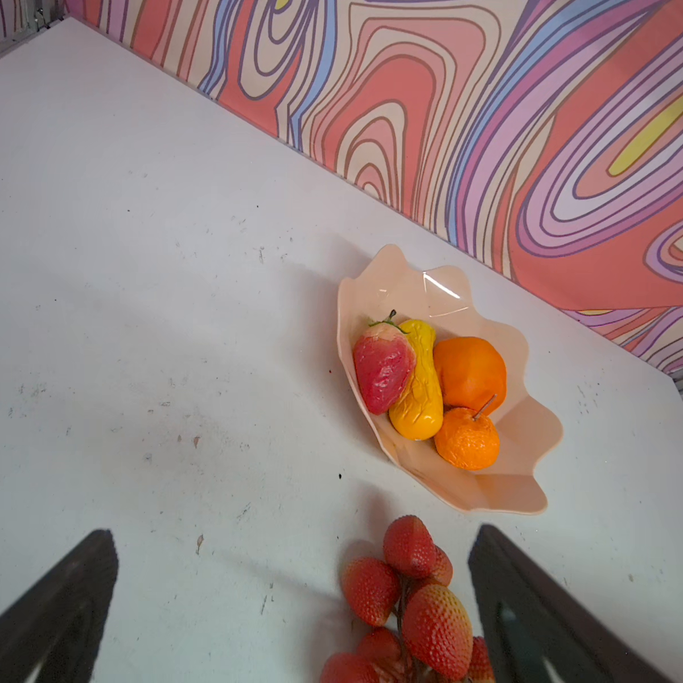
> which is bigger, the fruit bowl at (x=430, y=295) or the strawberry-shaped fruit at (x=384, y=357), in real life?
the fruit bowl
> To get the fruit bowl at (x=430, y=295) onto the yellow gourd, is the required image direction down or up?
down
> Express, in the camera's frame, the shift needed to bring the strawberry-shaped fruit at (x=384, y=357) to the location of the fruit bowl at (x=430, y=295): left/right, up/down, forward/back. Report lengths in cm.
right 7.7 centimeters; up 6.0 centimeters; forward 10.3 centimeters
